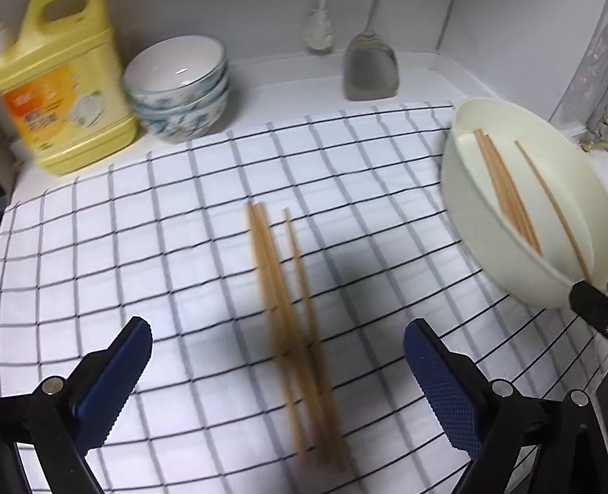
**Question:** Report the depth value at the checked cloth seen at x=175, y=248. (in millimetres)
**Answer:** 272

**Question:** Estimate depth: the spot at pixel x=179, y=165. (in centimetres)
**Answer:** 31.0

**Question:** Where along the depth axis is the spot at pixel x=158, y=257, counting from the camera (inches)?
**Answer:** 10.4

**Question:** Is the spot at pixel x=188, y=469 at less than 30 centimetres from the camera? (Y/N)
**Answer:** Y

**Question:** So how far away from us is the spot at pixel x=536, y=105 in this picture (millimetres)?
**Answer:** 369

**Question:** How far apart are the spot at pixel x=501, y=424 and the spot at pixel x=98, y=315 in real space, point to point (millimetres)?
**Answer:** 285

